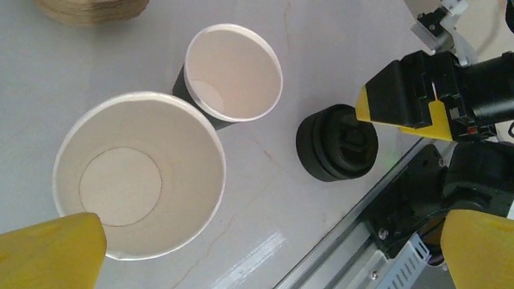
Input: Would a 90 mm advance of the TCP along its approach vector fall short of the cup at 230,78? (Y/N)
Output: Y
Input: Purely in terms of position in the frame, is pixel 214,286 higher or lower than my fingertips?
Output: lower
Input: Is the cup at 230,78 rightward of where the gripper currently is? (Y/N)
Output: N
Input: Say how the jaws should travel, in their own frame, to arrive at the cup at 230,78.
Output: left: 35 mm; down: 40 mm; forward: 212 mm
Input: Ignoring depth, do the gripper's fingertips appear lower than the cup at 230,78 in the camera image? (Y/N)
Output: Y
